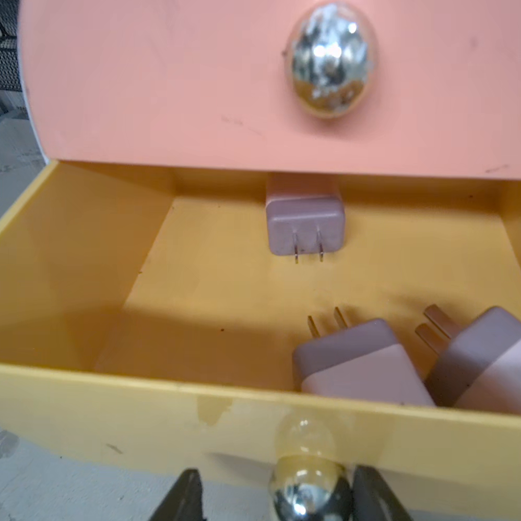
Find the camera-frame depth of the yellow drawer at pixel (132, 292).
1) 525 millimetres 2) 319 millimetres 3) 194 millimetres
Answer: 3) 194 millimetres
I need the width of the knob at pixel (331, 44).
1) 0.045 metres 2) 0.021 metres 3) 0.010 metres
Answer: 2) 0.021 metres
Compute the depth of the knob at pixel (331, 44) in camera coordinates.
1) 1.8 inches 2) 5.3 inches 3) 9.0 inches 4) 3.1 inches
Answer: 4) 3.1 inches
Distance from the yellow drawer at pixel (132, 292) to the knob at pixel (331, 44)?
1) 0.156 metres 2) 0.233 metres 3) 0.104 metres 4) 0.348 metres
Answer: 1) 0.156 metres
